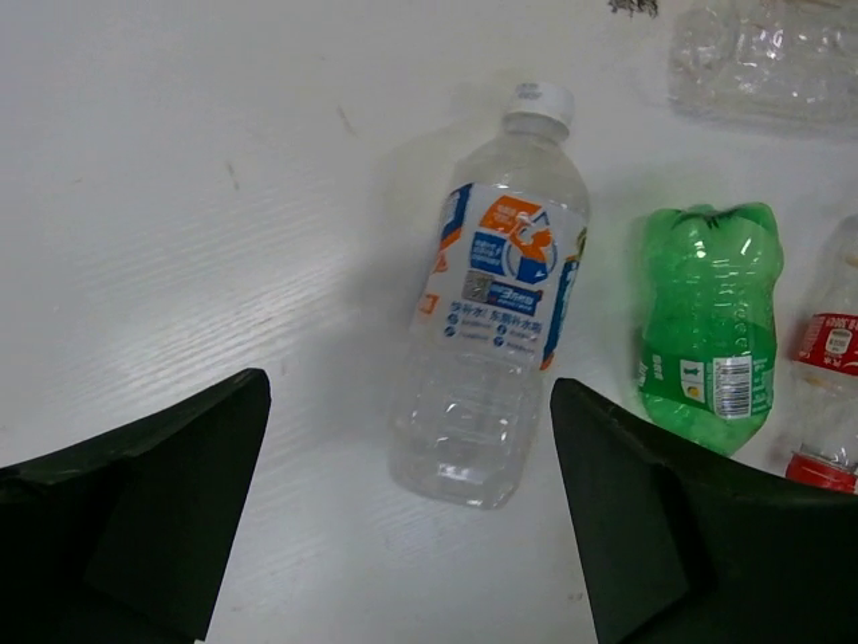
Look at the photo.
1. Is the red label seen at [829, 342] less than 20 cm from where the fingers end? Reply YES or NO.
NO
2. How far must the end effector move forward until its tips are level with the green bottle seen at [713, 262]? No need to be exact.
10 cm.
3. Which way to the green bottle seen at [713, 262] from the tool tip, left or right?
Pretty sure it's right.
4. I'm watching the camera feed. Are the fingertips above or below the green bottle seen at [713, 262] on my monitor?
In the picture, the fingertips are below the green bottle seen at [713, 262].
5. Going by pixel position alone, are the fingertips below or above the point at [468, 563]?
The fingertips appear above the point at [468, 563] in the 2D image.
